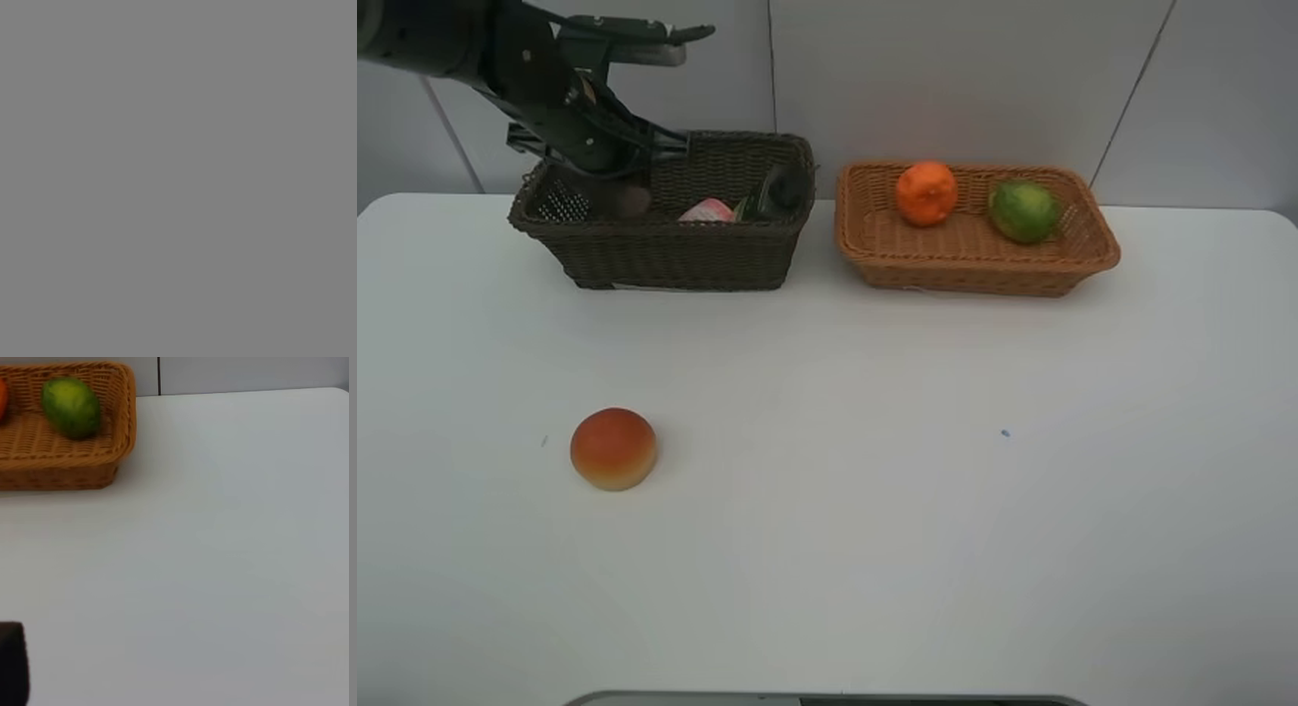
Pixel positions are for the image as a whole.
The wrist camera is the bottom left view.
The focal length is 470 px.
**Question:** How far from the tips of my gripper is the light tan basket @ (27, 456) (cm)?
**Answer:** 40.2 centimetres

